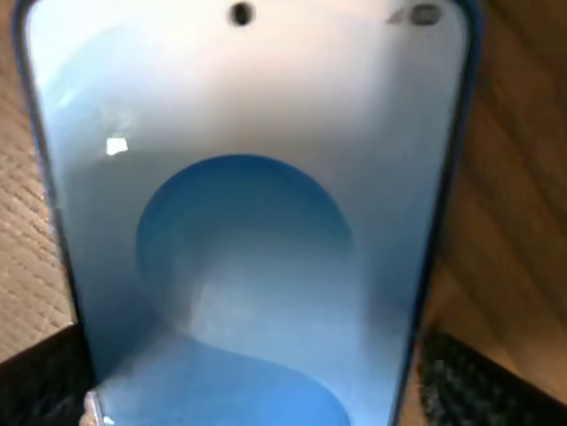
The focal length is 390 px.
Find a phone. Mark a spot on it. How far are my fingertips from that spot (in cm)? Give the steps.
Where the fingertips would meet: at (255, 349), depth ~ 9.5 cm
Phone: at (249, 122), depth ~ 7.5 cm
Ahead = object depth - fingertip depth = 7.5 - 9.5 = -2.0 cm
Right of the fingertips ~ -0.1 cm
Down from the fingertips ~ -5.1 cm
Total distance = sqrt(ahead**2 + right**2 + down**2) = sqrt((-2.0)**2 + (-0.1)**2 + (-5.1)**2) = 5.5 cm
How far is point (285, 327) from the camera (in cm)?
9.3
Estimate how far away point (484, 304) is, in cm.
9.0
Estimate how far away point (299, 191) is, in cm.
8.0
